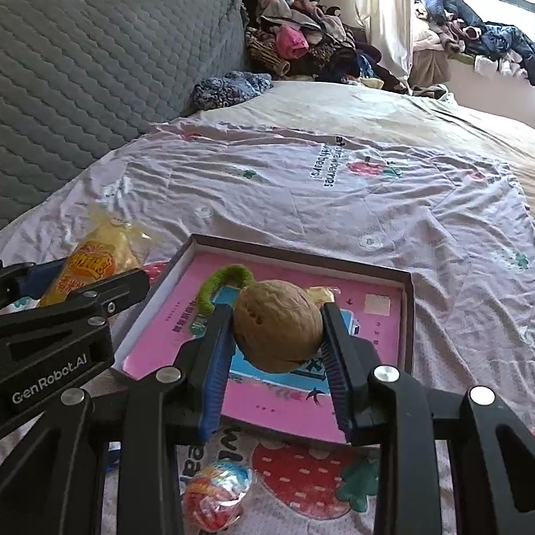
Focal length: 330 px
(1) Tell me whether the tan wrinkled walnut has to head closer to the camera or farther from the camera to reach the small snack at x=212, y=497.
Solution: Farther.
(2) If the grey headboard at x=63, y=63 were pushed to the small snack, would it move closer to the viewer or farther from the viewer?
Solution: Closer.
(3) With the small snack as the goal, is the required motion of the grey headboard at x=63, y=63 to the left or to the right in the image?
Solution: Right.
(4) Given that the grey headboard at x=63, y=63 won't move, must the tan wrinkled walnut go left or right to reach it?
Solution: Left.
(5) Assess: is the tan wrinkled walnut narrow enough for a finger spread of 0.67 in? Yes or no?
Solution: No.
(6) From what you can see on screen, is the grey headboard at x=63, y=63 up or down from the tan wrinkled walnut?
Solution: Up.
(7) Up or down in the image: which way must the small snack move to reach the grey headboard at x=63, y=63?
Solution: Up.
